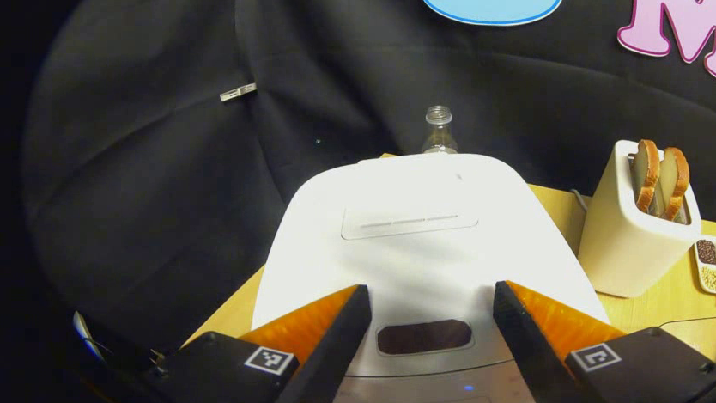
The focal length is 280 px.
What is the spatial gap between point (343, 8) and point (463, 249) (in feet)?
1.903

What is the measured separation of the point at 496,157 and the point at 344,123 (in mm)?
375

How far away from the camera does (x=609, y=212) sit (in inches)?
8.75

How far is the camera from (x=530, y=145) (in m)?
0.441

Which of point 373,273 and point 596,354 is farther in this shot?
point 373,273

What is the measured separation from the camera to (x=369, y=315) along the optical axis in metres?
0.153

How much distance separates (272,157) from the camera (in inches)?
31.01

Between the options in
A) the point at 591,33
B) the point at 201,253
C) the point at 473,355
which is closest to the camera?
the point at 473,355

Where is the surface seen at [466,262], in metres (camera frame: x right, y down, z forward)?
(0.069, 0.047, 0.167)

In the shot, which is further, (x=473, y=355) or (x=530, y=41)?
(x=530, y=41)

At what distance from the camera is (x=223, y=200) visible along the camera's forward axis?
2.448ft

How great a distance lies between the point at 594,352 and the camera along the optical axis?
0.051 m

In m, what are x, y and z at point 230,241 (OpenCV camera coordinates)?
(-0.408, 0.145, 0.797)

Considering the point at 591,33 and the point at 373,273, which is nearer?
the point at 373,273

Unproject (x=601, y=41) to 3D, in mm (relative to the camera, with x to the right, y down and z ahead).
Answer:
(380, -299, 239)

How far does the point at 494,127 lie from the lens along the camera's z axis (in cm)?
46.0

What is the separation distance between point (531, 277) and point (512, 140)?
0.412 m

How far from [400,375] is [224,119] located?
75.8cm

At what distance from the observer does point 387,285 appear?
17.0 cm

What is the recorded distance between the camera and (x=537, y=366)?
68 millimetres

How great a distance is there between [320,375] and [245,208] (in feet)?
2.629

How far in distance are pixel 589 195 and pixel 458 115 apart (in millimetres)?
348

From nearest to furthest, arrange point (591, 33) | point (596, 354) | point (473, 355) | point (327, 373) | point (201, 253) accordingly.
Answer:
point (596, 354)
point (327, 373)
point (473, 355)
point (591, 33)
point (201, 253)
